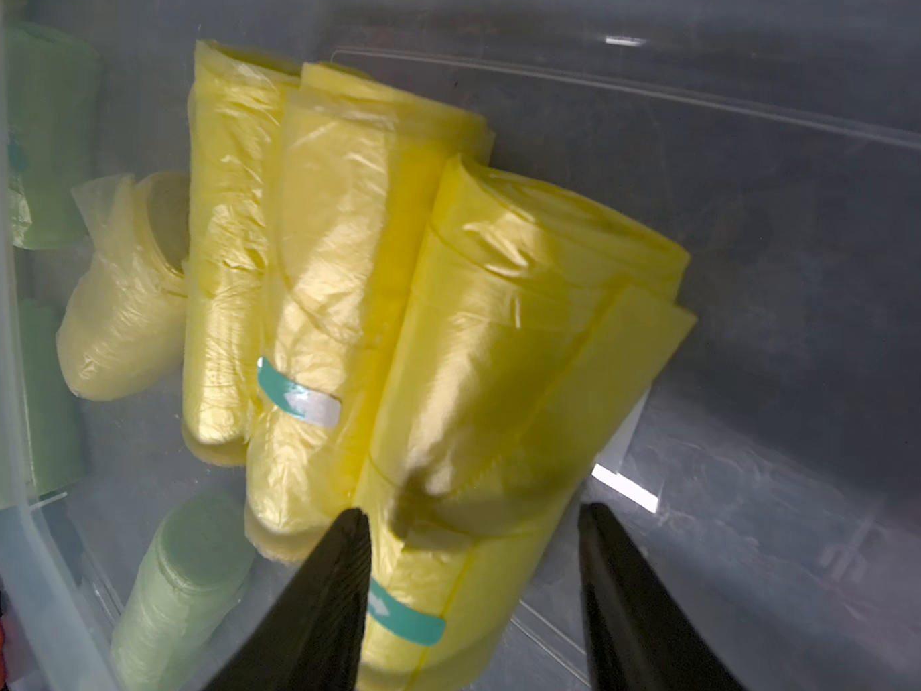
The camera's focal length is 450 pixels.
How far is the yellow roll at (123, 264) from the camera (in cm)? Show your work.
Physical size ~ 10.8 cm
Edges: (116, 398), (129, 175)
Size in the image = sqrt((129 - 116)**2 + (398 - 175)**2) = 223 px
Depth = focal length * physical size / size in the image = 450 * 10.8 / 223 = 21.8 cm
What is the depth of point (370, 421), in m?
0.119
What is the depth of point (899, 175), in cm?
9.0
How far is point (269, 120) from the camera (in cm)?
12.4
